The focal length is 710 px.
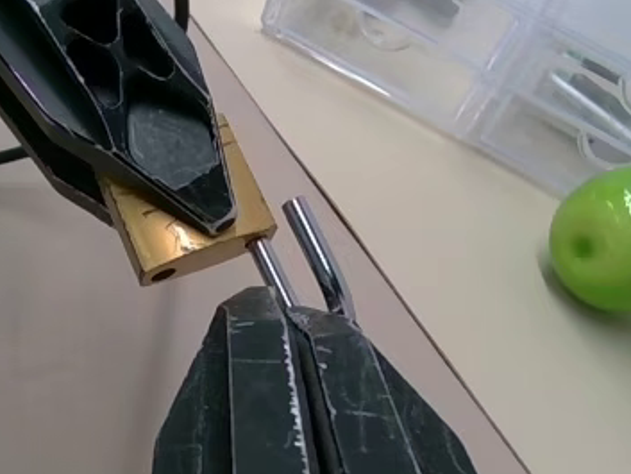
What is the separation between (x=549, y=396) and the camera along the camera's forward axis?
0.334m

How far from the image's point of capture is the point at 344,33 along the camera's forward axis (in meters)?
0.465

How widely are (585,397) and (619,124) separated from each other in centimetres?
17.5

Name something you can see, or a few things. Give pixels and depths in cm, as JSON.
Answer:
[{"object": "brass padlock", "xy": [179, 226], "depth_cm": 10.7}]

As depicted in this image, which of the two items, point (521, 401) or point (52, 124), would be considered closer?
point (52, 124)

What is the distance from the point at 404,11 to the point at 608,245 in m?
0.187

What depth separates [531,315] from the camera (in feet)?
1.219

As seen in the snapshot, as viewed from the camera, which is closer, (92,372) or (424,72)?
(92,372)

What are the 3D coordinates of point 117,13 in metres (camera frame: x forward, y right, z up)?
(0.104, -0.029, 0.033)

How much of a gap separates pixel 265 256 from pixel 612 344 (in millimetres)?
312

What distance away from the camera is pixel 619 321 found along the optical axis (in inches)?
15.64

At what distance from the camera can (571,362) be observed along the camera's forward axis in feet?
1.171

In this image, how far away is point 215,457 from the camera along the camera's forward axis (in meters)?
0.064

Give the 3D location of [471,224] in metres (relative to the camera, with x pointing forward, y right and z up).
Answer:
(0.413, 0.087, 0.007)

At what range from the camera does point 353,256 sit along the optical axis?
353 mm

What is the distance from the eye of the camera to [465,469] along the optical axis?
2.62 inches

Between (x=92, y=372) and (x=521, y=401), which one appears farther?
(x=521, y=401)
